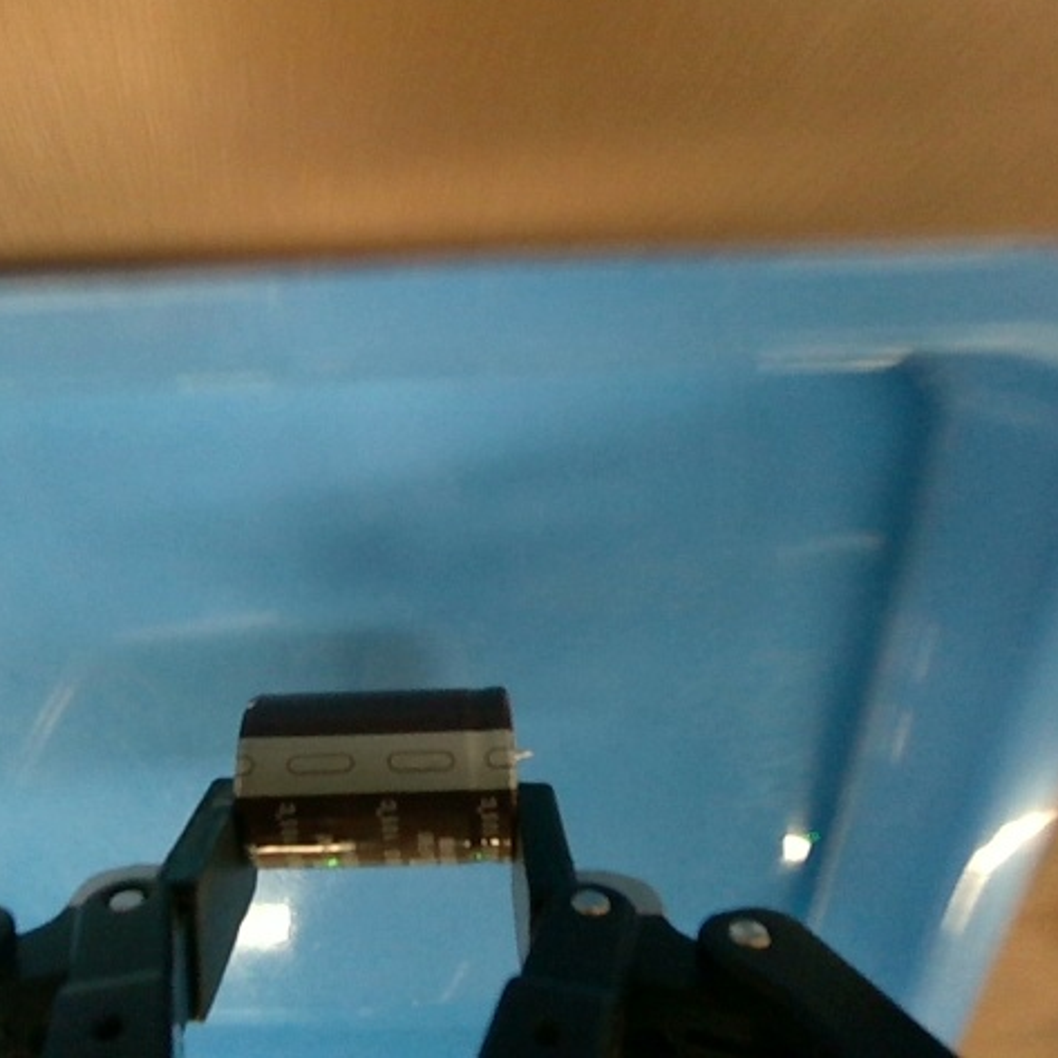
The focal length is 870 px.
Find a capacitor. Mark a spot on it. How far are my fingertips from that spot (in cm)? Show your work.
Where the fingertips would meet: pixel (379, 858), depth ≈ 16.4 cm
Capacitor: pixel (354, 779), depth ≈ 14.1 cm
Ahead = object depth - fingertip depth = 14.1 - 16.4 = -2.3 cm
Right of the fingertips ≈ -0.3 cm
Down from the fingertips ≈ -2.2 cm
Distance = sqrt(ahead^2 + right^2 + down^2) = sqrt((-2.3)^2 + (-0.3)^2 + (-2.2)^2) = 3.2 cm
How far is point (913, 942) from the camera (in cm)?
19.6
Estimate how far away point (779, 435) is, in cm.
16.4
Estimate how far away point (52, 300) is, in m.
0.118
